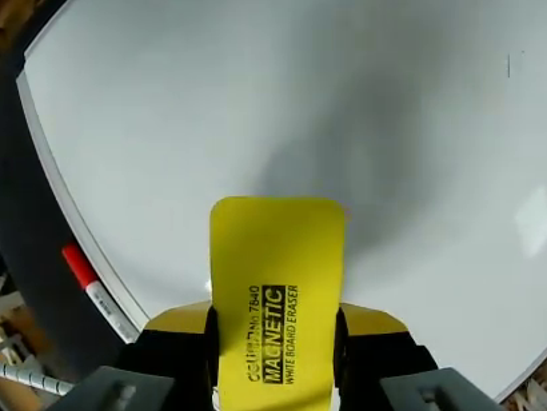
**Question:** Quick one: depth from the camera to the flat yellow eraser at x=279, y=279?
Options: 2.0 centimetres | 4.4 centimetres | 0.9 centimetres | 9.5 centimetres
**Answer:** 9.5 centimetres

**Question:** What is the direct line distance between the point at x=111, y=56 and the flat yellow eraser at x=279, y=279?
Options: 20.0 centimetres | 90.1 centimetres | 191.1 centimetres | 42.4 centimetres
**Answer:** 20.0 centimetres

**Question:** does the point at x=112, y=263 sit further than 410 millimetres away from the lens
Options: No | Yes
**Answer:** No

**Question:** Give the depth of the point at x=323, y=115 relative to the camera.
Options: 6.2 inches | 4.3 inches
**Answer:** 6.2 inches

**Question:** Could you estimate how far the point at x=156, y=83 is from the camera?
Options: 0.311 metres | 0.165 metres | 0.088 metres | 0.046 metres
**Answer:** 0.165 metres

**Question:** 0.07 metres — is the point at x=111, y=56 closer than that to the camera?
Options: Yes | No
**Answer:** No

